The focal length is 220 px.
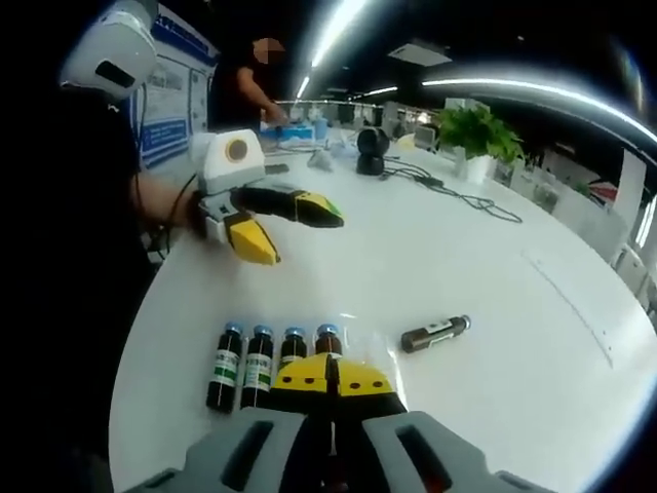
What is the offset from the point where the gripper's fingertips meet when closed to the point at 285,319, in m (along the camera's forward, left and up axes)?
(0.052, 0.059, -0.003)

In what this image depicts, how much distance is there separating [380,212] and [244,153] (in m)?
0.25

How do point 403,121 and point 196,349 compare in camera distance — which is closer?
point 196,349

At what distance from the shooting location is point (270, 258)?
0.14 metres

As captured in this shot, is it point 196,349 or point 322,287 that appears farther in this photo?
point 322,287

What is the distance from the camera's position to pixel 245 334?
162 mm

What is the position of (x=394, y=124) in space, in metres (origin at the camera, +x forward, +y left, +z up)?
(4.372, -1.276, 3.010)

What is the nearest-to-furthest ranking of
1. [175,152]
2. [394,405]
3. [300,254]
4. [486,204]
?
[394,405] < [300,254] < [486,204] < [175,152]

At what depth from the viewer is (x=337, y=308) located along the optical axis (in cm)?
19.4

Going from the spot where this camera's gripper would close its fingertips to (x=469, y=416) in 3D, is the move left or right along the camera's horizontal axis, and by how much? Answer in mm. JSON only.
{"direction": "right", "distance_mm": 83}

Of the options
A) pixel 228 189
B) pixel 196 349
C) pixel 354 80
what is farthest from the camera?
pixel 354 80

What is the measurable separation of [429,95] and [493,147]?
15.381 feet

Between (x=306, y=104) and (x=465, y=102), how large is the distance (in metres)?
3.58

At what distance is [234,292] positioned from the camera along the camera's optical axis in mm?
200

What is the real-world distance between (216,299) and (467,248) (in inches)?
13.42

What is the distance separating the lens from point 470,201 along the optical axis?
0.48m

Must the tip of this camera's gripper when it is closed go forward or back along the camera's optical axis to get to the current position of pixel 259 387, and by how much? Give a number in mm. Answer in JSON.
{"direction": "back", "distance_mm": 21}

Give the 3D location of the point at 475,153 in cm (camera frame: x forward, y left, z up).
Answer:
(60.1, -47.8, 35.0)

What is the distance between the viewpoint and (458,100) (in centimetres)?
332.3

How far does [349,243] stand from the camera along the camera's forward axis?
284mm

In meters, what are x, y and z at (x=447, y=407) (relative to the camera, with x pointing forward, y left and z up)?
(0.113, -0.077, -0.112)

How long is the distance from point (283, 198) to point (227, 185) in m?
0.06

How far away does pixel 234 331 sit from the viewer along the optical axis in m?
0.14

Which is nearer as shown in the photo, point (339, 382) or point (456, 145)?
point (339, 382)

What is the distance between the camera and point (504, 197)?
0.59m

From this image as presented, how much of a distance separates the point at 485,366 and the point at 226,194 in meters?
0.29

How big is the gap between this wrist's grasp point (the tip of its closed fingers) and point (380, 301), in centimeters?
8.1
